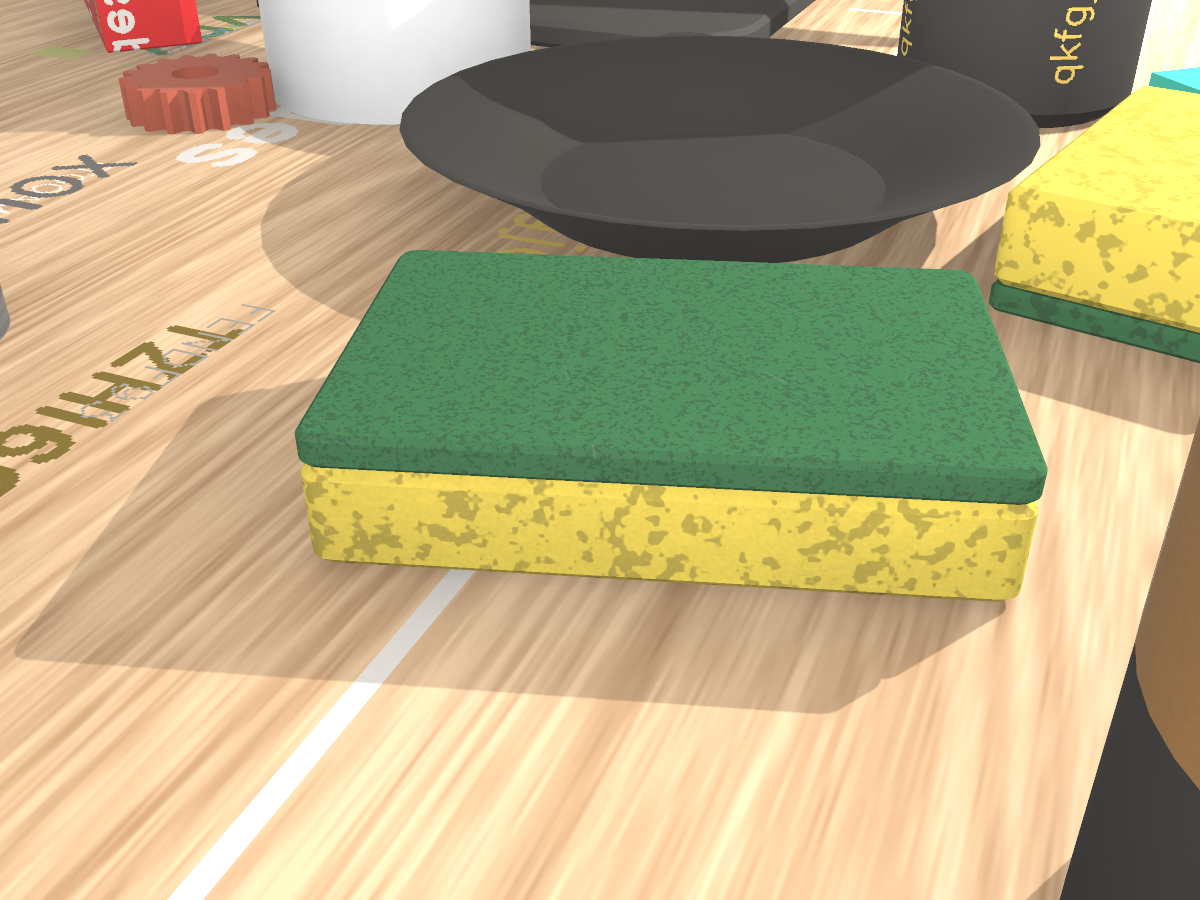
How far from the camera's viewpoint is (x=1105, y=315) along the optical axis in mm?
259

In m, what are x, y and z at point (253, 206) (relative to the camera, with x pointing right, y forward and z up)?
(-0.092, 0.329, 0.065)

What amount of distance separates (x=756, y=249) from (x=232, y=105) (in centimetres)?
19.3

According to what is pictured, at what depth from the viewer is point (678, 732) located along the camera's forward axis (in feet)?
0.540

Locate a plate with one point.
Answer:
(719, 142)

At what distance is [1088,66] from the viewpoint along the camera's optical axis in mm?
369

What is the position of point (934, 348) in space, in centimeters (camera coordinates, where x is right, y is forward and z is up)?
(5.5, 20.5, 1.7)

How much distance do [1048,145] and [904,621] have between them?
23.7 centimetres

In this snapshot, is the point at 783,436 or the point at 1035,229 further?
the point at 1035,229

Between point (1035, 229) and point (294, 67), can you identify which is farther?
point (294, 67)

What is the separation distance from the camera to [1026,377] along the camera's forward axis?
0.812 feet

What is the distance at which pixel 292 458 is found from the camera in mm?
223

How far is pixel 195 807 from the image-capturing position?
0.154 m

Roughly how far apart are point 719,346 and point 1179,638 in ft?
0.362

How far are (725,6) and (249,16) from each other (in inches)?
7.78

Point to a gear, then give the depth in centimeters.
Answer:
(197, 93), 37.7 centimeters

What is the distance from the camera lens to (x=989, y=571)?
0.182m

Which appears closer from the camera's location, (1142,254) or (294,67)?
(1142,254)

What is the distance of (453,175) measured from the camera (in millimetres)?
284
